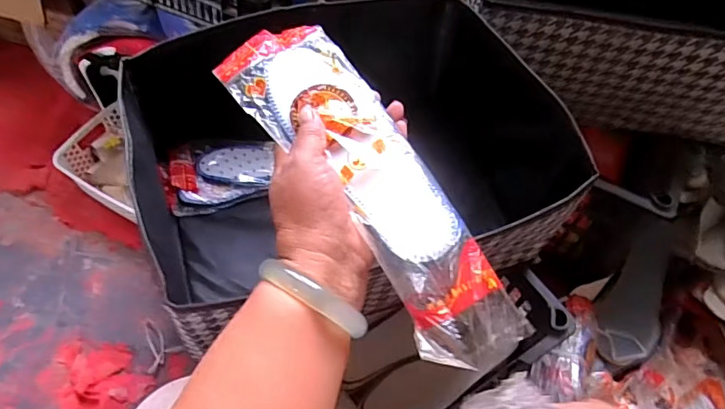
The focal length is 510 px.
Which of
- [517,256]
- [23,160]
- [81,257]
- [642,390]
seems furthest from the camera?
[23,160]

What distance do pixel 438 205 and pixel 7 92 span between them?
114.5cm

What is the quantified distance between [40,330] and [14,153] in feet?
1.338

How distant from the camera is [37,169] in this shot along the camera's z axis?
3.251 ft

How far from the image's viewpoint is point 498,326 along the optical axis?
12.06 inches

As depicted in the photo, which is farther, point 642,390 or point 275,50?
point 642,390

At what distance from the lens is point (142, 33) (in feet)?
3.141

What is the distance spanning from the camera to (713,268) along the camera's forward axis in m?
0.804

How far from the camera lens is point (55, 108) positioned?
1.074 meters

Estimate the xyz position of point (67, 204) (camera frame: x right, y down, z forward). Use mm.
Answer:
(-561, 1, 948)

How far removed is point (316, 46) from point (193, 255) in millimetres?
328

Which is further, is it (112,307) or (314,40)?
(112,307)

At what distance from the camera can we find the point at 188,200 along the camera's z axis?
63.3cm

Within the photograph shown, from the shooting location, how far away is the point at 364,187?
34.3cm

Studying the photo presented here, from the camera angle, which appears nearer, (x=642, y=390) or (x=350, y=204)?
(x=350, y=204)

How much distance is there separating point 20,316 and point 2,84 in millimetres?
569

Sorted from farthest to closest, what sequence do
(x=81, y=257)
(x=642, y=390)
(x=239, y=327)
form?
(x=81, y=257)
(x=642, y=390)
(x=239, y=327)

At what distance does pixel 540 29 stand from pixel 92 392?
827 millimetres

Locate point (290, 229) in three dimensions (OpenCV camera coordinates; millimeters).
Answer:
(-44, 15, 310)

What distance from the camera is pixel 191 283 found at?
58.9 cm

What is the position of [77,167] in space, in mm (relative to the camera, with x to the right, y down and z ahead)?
(-537, -69, 941)

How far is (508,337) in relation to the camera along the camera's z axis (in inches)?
12.07

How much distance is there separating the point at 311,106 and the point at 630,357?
0.709 metres
